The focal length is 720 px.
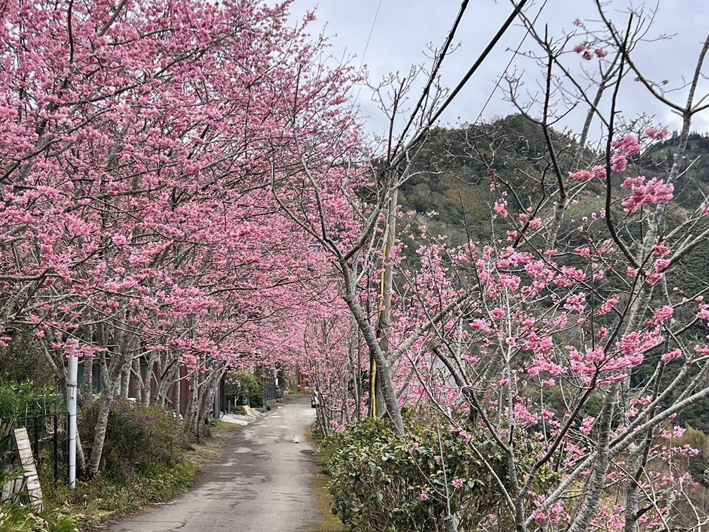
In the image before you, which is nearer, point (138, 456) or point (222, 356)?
point (138, 456)

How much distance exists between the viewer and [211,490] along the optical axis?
15.1m

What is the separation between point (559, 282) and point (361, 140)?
8504 millimetres

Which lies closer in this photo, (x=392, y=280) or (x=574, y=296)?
(x=574, y=296)

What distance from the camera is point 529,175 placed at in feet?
18.2

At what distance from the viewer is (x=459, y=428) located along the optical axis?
5.81 metres

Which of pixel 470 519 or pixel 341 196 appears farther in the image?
pixel 341 196

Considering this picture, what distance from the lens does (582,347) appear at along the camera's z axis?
207 inches

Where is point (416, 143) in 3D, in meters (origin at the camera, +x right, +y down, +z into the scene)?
(0.55, -1.09, 6.41)

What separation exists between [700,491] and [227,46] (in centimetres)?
1712

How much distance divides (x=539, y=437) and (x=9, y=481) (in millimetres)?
6306

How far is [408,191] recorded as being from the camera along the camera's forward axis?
18.5 m

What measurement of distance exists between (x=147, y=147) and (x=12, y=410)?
3.95m

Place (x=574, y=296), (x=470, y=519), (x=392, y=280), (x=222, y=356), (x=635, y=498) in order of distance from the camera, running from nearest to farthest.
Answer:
1. (x=635, y=498)
2. (x=574, y=296)
3. (x=470, y=519)
4. (x=392, y=280)
5. (x=222, y=356)

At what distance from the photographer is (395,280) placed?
17.5 metres

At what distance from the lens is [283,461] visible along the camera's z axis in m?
21.1

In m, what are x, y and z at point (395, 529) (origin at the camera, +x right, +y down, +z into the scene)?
(0.40, 2.55, 7.02)

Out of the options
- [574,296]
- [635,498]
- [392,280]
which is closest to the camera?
[635,498]

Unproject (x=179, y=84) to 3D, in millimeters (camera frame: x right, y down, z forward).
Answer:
(-2273, -2346, 9365)

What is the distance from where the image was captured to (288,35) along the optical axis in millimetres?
11188

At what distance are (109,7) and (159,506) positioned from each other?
8.41 metres

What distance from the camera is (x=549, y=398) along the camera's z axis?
34.0 ft

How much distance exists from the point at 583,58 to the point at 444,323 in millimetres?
2852
